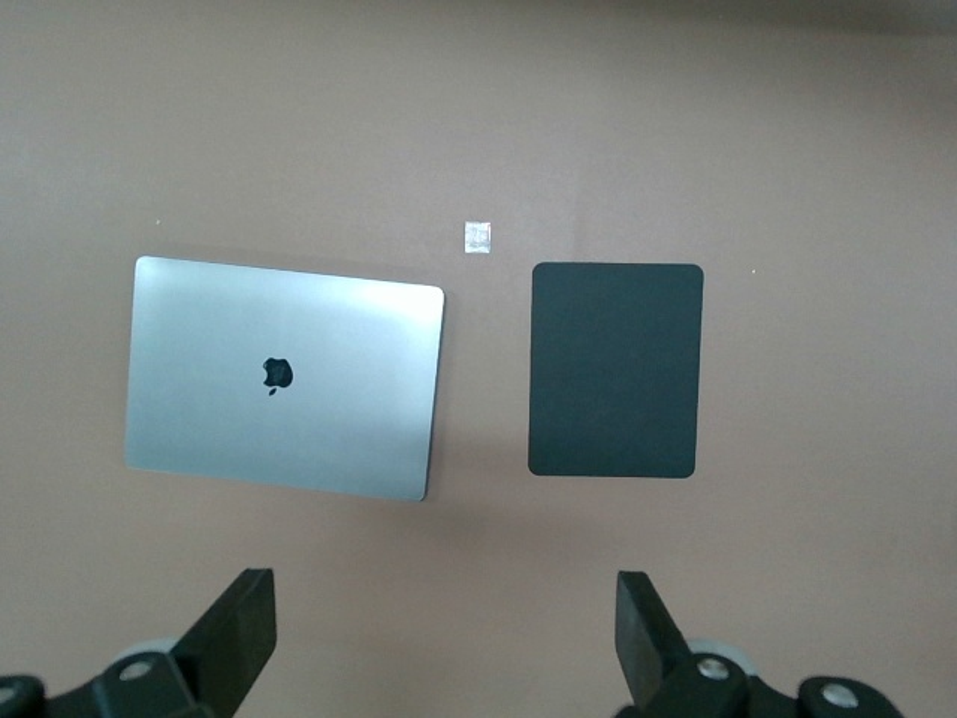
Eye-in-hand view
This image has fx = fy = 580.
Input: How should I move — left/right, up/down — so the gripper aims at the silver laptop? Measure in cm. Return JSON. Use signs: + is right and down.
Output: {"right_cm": -19.3, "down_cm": -1.5}
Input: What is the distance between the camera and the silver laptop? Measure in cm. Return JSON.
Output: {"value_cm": 56.1}
